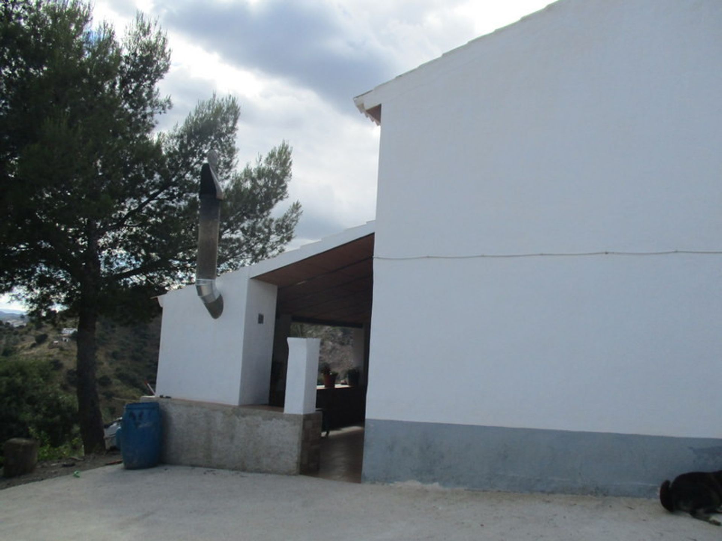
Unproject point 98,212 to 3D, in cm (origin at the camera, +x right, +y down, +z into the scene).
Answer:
(-554, -123, 1298)

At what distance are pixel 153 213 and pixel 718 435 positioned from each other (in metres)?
12.9

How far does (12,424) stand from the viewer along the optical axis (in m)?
19.4

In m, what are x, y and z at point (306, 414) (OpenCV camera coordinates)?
(-0.75, 1.97, 8.42)

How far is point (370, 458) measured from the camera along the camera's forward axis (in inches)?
304

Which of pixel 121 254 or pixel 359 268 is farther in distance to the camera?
pixel 121 254

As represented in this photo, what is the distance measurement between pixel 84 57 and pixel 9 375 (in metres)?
12.4

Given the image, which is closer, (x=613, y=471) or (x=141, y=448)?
(x=613, y=471)

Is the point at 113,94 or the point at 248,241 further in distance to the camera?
the point at 248,241

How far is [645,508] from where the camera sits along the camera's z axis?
20.7ft

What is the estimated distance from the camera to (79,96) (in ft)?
45.2

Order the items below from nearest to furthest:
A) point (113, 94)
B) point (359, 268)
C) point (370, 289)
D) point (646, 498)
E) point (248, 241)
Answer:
1. point (646, 498)
2. point (359, 268)
3. point (370, 289)
4. point (113, 94)
5. point (248, 241)

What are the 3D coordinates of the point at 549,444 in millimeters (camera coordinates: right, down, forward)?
(2151, 1984, 7008)

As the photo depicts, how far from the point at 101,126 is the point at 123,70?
275cm

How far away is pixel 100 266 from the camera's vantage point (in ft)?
47.6

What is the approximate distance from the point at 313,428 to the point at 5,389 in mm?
15962

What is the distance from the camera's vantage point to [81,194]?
13.0 m

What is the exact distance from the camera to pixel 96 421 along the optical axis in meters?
14.3

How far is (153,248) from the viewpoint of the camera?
14852mm

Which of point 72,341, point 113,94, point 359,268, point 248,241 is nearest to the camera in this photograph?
point 359,268

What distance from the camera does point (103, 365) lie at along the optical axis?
31188mm

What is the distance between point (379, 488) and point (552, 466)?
2062 mm

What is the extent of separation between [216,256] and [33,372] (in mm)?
16372
